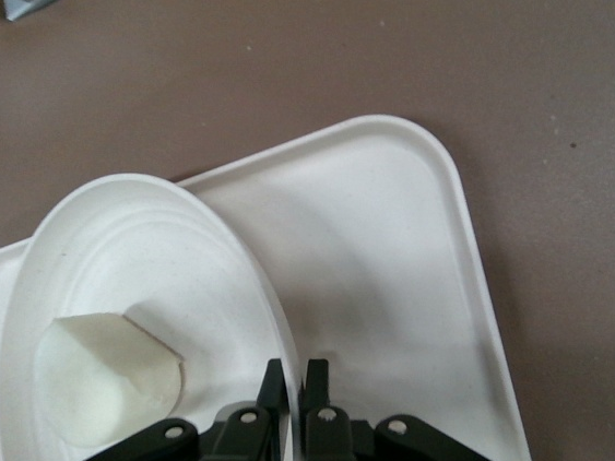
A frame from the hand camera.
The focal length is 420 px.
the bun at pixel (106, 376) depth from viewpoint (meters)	0.162
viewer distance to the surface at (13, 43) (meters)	0.267
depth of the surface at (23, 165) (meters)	0.260
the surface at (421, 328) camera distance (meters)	0.154
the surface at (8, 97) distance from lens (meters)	0.269
